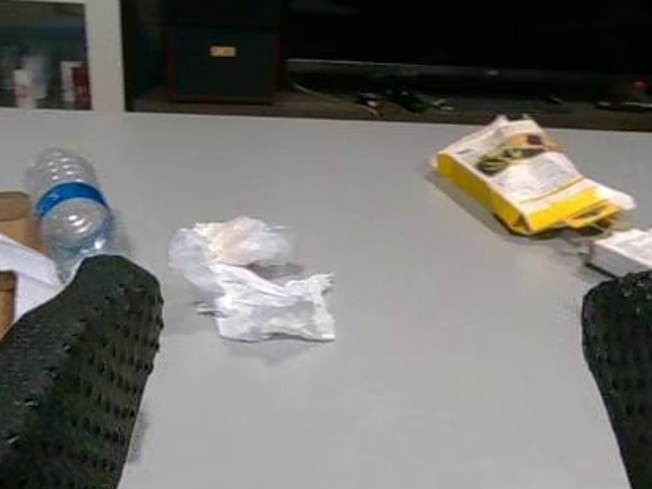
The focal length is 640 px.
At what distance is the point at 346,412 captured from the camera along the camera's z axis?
331 millimetres

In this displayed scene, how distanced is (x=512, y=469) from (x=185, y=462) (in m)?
0.153

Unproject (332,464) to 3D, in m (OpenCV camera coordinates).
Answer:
(0.003, 0.103, 0.297)

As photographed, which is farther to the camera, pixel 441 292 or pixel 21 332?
pixel 441 292

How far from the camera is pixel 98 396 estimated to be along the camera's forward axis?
7.6 cm

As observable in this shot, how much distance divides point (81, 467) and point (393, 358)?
317 mm

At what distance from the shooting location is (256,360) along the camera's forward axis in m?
0.366

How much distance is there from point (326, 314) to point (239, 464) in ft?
0.428

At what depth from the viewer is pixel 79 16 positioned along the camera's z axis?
3.811ft

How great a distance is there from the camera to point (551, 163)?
59.0 centimetres

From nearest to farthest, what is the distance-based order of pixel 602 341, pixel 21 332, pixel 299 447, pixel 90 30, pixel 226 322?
pixel 21 332 → pixel 602 341 → pixel 299 447 → pixel 226 322 → pixel 90 30

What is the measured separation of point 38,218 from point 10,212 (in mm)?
22

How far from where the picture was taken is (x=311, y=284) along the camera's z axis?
42.8 cm

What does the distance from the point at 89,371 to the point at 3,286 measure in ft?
1.234

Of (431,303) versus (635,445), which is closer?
(635,445)

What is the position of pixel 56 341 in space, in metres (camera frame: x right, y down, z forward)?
(-0.030, 0.011, 0.070)

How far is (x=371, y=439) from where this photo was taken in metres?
0.314

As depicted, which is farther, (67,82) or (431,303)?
(67,82)

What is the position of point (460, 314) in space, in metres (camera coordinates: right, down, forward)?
(0.090, 0.047, 0.428)

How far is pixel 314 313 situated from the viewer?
1.275ft

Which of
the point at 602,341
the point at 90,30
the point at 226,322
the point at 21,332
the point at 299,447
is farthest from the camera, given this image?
the point at 90,30

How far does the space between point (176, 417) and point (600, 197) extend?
40.8 centimetres

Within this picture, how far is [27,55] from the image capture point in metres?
1.207
